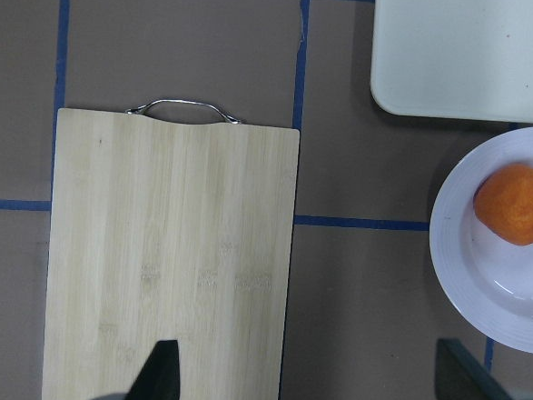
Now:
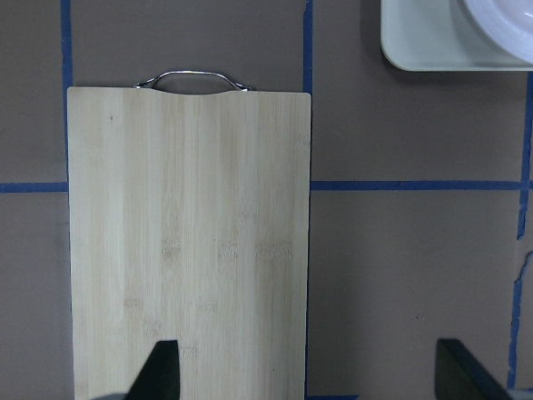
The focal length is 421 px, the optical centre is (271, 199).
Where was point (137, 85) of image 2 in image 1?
[128, 111]
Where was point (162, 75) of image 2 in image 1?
[154, 103]
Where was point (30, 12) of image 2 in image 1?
[27, 31]
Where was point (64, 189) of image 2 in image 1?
[47, 208]
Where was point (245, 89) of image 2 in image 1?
[236, 122]
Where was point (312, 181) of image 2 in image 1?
[296, 215]
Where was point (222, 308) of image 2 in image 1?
[198, 338]
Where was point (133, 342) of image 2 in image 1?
[104, 367]
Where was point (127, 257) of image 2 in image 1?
[105, 281]
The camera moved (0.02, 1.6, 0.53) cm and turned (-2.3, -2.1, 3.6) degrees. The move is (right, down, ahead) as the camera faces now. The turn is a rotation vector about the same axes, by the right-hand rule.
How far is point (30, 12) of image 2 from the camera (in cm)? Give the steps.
Match in image 1: (27, 31)
Lens distortion: small
Corrected for the turn = (27, 31) rotated by (2.3, 2.1, -3.6) degrees = (33, 30)
Disparity in y = 30 − 12 = 18 px
Pixels from centre = 30 − 199 = -169 px
Depth = (focal length × move down − pixels from centre × move ahead) / disparity = (421 × 1.6 − (-169) × 0.53) / 18 = (673.6 − (-89.57)) / 18 = 763.17 / 18 = 42.4 cm
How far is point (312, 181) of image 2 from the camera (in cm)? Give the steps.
Match in image 1: (296, 215)
Lens distortion: small
Corrected for the turn = (296, 215) rotated by (2.3, 2.1, -3.6) degrees = (312, 196)
Disparity in y = 196 − 181 = 15 px
Pixels from centre = 196 − 199 = -3 px
Depth = (focal length × move down − pixels from centre × move ahead) / disparity = (421 × 1.6 − (-3) × 0.53) / 15 = (673.6 − (-1.59)) / 15 = 675.19 / 15 = 45.0 cm
